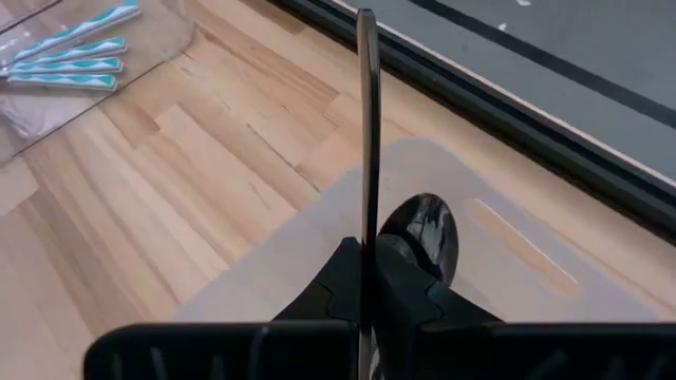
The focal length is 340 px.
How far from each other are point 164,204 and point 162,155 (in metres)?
0.04

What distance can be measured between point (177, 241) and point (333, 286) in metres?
0.20

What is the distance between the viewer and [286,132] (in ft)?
0.87

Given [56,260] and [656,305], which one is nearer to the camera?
[656,305]

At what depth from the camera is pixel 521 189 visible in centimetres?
22.4

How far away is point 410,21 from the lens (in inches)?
13.87

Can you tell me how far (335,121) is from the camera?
26.4 cm

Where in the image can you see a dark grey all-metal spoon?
[368, 137]

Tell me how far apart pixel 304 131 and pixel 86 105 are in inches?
7.87

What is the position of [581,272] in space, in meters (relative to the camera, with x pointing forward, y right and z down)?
(0.199, 0.145, 0.048)

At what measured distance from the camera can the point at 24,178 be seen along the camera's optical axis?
10.72 inches

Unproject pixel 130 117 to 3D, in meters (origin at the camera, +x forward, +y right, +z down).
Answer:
(0.288, -0.174, -0.063)

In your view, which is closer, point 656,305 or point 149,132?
point 656,305

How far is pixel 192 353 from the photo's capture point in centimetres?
3.4

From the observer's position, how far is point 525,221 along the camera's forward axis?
0.708 ft

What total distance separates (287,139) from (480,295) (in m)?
0.17

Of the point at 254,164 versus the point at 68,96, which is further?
the point at 68,96

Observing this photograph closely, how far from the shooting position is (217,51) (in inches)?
12.23
